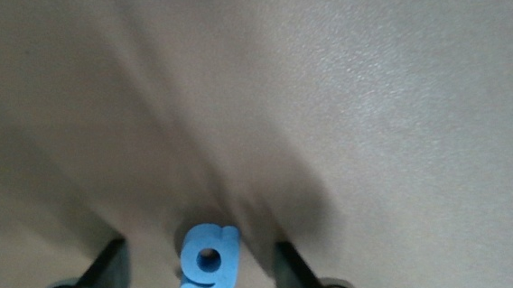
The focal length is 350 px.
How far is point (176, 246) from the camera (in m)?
0.15
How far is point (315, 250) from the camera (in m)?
0.15
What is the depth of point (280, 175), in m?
0.14
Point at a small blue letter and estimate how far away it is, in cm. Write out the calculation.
Pixel: (210, 247)
Opposite edges: (181, 261), (238, 265)
Size in pixels = √((238 - 181)² + (265 - 261)²) = 57 px
Real size ≈ 2.3 cm
Distance from the camera = focal length × real size / size in pixels = 350 × 2.3 / 57 = 14.1 cm
